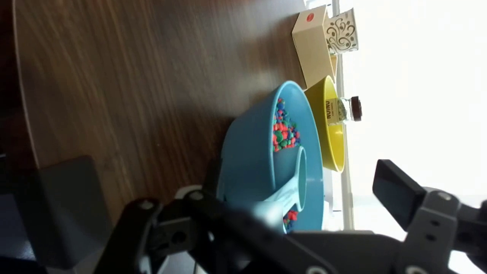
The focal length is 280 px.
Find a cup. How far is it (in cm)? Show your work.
Pixel: (340, 27)
Edges: (338, 14), (344, 52)
Apparent span = sqrt((344 - 338)**2 + (52 - 14)**2) = 38 px
Real span ~ 7.3 cm
Distance from the camera = focal length * real span / apparent span = 280 * 7.3 / 38 = 53.8 cm
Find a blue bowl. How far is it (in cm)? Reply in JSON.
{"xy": [247, 185], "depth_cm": 22.4}
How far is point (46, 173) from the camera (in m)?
0.126
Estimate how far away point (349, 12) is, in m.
0.534
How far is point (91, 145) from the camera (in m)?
0.150
